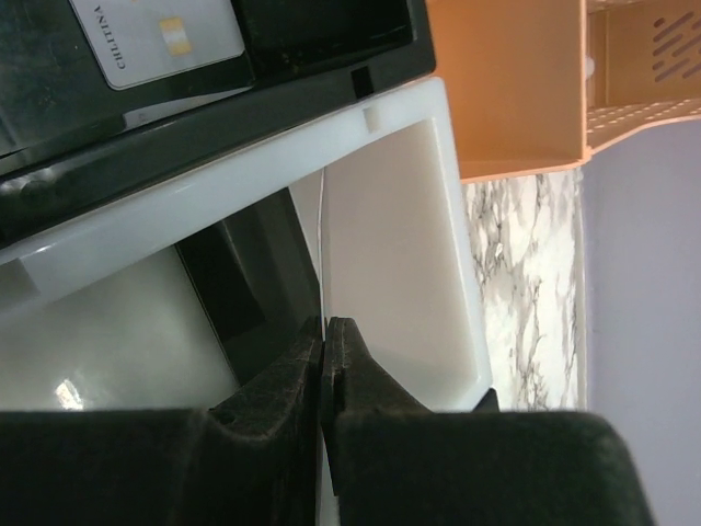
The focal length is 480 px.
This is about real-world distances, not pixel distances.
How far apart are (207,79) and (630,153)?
0.403 metres

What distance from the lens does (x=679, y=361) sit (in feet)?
1.511

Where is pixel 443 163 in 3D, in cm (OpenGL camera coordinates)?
(2.9, 3.1, -14.8)

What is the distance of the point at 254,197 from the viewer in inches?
4.03

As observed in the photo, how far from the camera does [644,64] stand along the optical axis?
1.270ft

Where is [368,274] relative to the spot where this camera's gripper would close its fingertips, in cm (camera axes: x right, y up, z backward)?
(1.4, 1.5, -4.0)

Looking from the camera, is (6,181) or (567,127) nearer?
(6,181)

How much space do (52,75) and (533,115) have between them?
7.35 inches

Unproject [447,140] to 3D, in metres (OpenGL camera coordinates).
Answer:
(0.030, 0.038, -0.148)

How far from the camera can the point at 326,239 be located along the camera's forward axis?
0.195m

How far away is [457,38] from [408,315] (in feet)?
0.445

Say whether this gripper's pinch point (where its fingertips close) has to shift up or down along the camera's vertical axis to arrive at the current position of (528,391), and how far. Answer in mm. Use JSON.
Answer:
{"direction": "down", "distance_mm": 93}

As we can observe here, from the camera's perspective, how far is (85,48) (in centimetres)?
14.2

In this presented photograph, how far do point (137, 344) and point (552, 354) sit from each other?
390 mm

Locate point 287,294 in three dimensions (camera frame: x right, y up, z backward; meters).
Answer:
(-0.027, -0.013, -0.204)

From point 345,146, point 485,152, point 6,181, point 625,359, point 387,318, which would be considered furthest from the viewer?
point 625,359

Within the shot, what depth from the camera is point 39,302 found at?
0.246 ft

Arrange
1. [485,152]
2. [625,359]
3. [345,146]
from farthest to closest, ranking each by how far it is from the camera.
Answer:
[625,359]
[485,152]
[345,146]

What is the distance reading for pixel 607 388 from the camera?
0.525m

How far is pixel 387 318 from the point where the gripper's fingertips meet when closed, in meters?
0.050

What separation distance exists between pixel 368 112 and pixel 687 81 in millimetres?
376

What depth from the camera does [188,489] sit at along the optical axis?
1.20 inches

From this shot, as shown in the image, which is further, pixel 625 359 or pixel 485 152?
pixel 625 359

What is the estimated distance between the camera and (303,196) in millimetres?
194

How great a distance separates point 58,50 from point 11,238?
3.70 inches

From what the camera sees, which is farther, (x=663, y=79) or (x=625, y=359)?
(x=625, y=359)

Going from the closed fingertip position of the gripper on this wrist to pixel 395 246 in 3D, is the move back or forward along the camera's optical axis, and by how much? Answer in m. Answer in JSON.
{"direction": "forward", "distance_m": 0.025}
